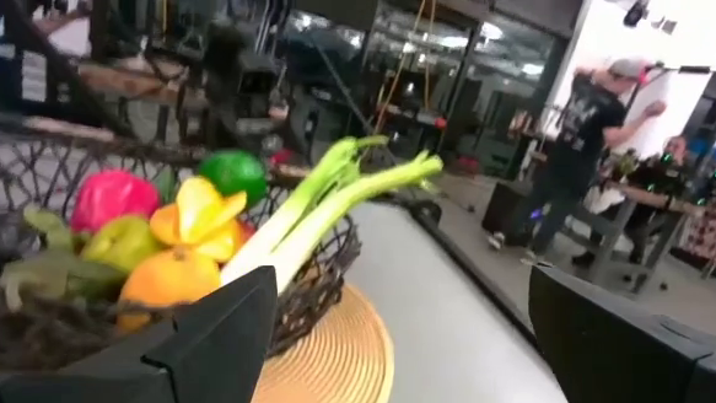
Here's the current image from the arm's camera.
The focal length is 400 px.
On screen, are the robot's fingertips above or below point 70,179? Below.
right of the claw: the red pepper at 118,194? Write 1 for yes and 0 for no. 0
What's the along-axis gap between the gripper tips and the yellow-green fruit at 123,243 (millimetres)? 165 millimetres.
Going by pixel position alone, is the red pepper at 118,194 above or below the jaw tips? Above.
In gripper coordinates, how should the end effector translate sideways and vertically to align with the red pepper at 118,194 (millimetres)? 236 millimetres left, 49 millimetres down.
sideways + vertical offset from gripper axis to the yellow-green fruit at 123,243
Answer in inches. 7.5 inches left, 2.5 inches down.
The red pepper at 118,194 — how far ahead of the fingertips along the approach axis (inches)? 9.3 inches.
